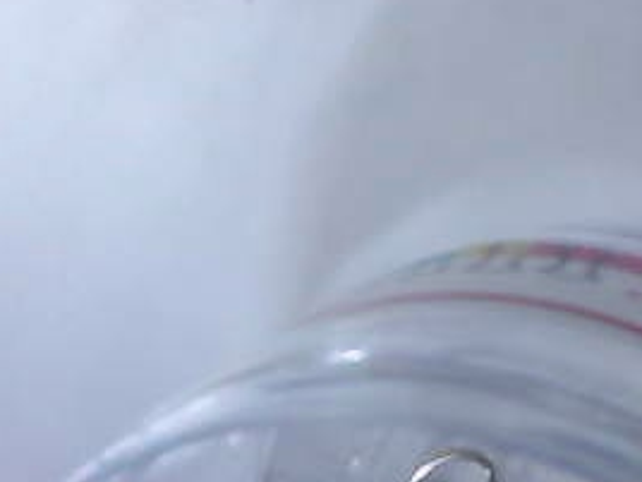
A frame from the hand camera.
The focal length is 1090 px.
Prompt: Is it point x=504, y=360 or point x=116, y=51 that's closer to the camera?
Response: point x=504, y=360

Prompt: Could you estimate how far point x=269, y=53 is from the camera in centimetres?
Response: 15.7 centimeters

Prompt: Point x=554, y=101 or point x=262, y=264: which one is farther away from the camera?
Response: point x=262, y=264

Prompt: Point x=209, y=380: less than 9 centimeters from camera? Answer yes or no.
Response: no

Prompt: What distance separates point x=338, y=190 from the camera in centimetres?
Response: 15.7 centimeters

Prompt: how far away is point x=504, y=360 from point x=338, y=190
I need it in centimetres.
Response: 3.4 centimeters

